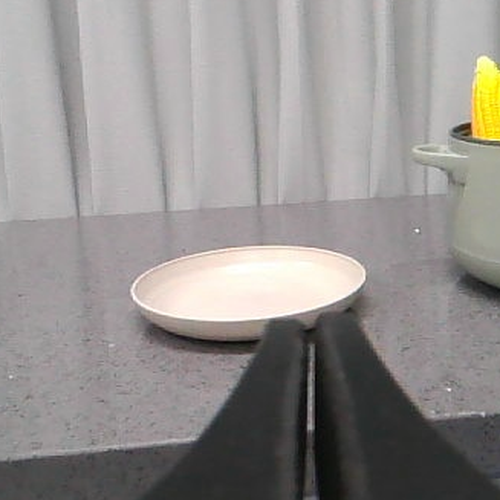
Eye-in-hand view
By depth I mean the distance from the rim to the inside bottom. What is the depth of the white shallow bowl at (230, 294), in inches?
0.8
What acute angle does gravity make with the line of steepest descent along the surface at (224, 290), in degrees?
87
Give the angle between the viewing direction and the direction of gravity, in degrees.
75
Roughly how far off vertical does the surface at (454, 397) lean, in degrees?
90
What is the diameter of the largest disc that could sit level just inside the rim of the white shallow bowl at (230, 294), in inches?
7.3
